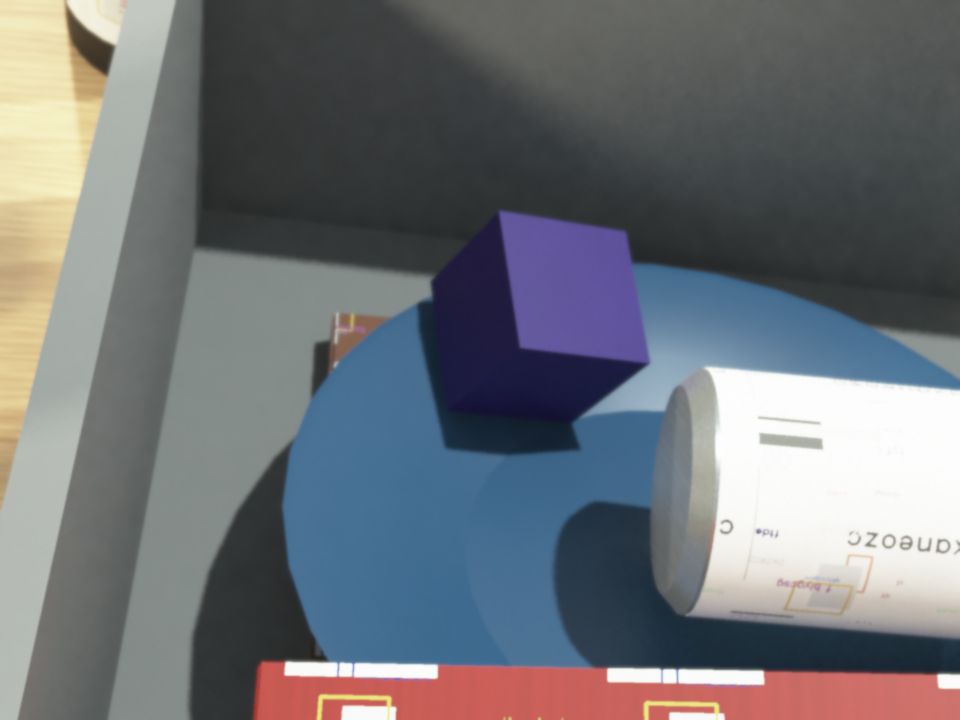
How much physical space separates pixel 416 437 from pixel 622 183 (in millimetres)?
106

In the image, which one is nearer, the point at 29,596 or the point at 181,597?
the point at 29,596

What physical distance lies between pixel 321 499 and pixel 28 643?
11.4 centimetres

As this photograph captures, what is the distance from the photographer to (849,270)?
0.48 metres

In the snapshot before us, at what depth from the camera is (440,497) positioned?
1.264ft

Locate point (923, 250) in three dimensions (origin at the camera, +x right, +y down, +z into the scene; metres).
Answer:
(0.126, -0.031, 0.472)

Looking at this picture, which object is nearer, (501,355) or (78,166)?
(501,355)

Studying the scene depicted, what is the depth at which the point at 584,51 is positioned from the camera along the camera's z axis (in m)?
0.42

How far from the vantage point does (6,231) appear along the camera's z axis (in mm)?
458

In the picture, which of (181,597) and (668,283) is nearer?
(181,597)

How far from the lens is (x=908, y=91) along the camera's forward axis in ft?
1.39

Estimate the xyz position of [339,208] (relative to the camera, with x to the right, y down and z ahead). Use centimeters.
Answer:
(-3.9, -4.3, 46.7)

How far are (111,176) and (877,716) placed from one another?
0.17 meters

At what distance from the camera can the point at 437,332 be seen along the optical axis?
409 millimetres

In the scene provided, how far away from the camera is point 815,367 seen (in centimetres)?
43.8

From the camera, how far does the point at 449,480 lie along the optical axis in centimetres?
39.0

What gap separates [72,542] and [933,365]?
0.24 metres

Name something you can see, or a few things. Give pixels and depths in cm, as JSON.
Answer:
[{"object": "block", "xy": [537, 319], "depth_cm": 37.9}]
